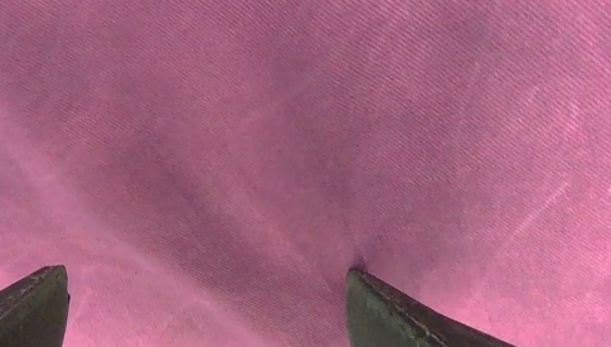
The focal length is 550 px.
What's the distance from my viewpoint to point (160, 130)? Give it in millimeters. 131 mm.
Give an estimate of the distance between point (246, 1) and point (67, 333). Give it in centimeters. roughly 13.4 cm
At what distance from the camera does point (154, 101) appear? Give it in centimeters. The camera is 12.7 cm from point (154, 101).
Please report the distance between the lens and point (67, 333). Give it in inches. It's roughly 7.1 in from the lens.
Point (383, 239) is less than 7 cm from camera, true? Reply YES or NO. NO.
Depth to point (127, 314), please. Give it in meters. I'd say 0.171 m.
